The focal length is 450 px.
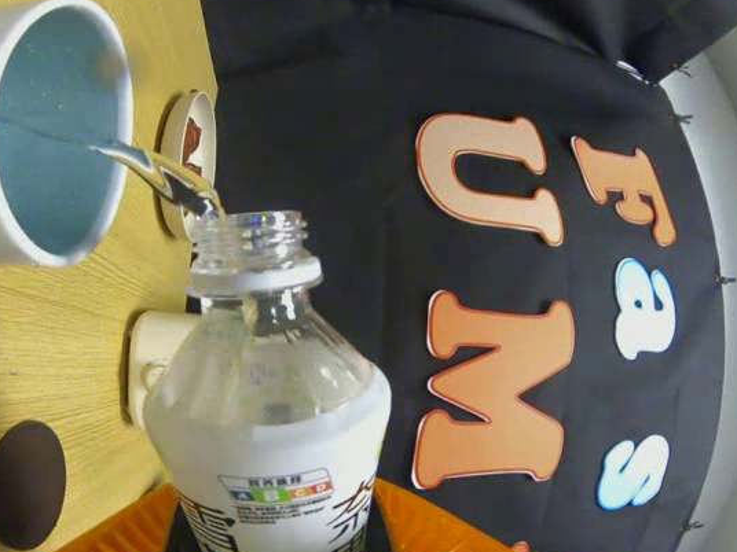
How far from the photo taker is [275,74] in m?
0.829

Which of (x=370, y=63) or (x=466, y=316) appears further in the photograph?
(x=370, y=63)

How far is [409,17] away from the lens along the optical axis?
37.61 inches

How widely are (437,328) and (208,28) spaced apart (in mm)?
877

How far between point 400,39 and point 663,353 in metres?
1.013

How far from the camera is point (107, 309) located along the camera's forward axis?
1.109 ft

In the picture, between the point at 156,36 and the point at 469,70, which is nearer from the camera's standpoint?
the point at 156,36

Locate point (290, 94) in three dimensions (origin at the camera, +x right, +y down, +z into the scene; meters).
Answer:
(-0.139, -0.416, 0.820)

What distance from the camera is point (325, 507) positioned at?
8.9cm

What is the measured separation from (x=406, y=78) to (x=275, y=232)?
3.063 ft

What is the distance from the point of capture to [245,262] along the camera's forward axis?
3.57 inches

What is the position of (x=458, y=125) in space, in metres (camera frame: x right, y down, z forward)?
(0.197, -0.354, 0.878)

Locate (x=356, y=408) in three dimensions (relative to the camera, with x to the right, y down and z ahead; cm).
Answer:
(-0.2, 3.2, 9.0)

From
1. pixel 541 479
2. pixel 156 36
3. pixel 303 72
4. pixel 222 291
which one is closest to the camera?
pixel 222 291

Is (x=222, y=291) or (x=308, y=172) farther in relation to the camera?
(x=308, y=172)

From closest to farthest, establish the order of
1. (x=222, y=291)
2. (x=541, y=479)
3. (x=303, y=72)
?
(x=222, y=291)
(x=541, y=479)
(x=303, y=72)

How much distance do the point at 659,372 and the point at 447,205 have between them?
651 millimetres

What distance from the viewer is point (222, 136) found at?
0.764 m

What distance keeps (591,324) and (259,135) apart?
754 mm

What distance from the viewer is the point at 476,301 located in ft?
2.449

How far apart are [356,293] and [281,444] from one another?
63.3cm

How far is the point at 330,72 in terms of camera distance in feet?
2.804

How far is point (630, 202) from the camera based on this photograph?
0.963 metres
